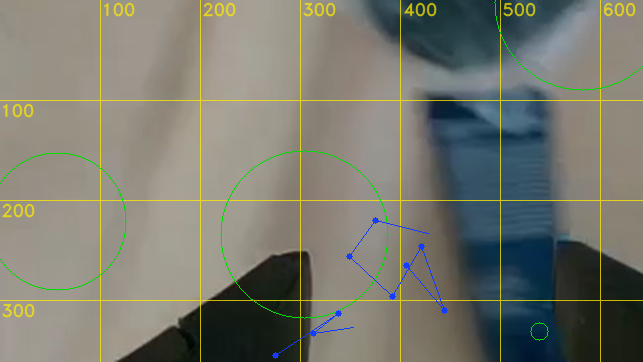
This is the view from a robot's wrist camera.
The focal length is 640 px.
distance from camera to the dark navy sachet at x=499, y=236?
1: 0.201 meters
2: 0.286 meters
1
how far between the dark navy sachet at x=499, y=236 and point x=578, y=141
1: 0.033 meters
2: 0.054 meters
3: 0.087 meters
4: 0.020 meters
2
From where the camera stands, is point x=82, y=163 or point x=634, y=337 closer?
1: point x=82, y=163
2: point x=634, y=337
2
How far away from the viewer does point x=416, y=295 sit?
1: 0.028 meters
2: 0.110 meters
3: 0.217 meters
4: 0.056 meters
3
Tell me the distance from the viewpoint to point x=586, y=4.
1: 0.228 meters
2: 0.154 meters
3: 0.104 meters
1
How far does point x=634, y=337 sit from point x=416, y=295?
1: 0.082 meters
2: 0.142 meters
2
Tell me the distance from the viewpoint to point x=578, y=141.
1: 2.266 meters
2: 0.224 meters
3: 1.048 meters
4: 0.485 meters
2
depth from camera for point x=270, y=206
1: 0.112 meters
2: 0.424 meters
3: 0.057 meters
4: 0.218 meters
4
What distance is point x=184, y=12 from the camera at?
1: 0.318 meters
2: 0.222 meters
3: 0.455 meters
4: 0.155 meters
2
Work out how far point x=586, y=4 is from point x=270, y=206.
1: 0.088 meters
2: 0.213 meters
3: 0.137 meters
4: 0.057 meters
3
